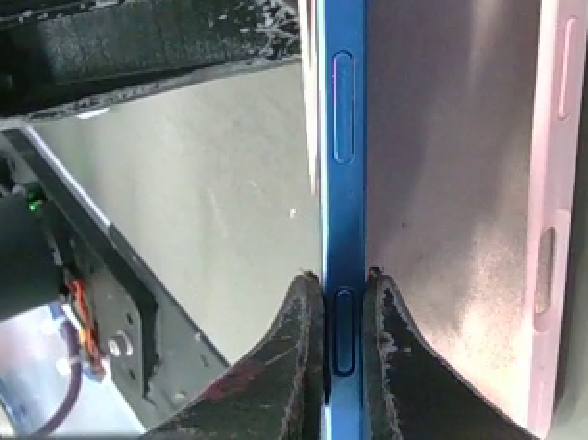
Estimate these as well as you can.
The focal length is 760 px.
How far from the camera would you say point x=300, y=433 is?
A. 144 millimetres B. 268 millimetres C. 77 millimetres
C. 77 millimetres
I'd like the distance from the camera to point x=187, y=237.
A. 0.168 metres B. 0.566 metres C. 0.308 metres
C. 0.308 metres
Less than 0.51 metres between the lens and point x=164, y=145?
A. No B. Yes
B. Yes
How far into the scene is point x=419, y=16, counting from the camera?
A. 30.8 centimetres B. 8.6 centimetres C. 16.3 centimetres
C. 16.3 centimetres
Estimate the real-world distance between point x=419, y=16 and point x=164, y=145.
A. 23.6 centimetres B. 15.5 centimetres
B. 15.5 centimetres
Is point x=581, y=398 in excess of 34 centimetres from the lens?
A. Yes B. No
B. No
